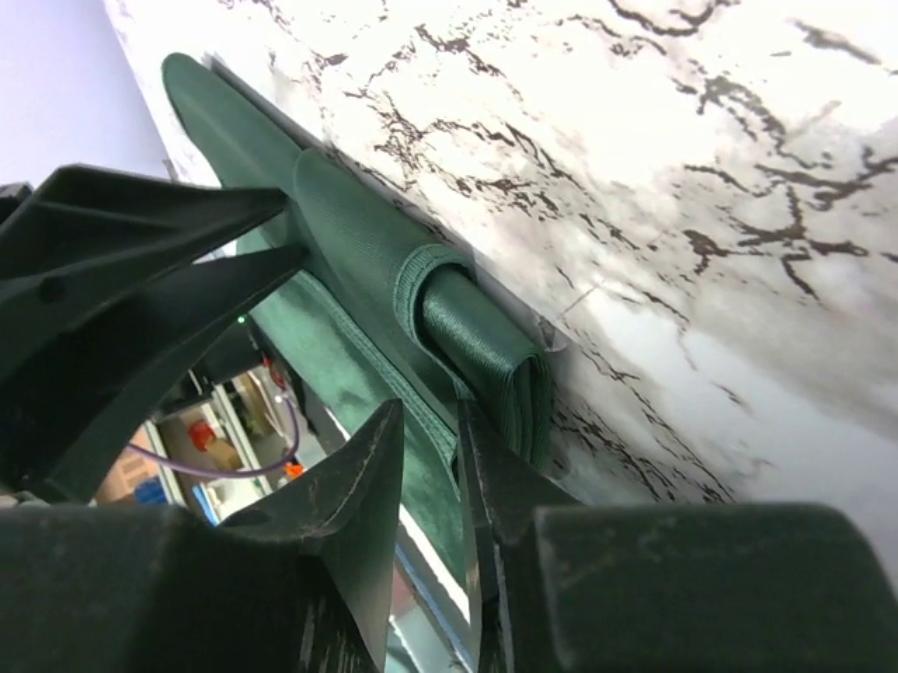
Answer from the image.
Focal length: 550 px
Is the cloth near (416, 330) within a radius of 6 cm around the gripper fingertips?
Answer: yes
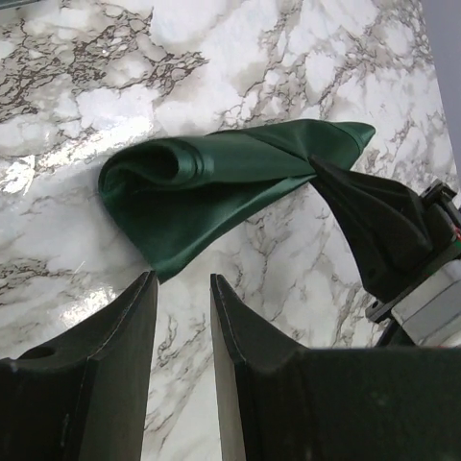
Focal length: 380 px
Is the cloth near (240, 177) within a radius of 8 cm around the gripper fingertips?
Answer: no
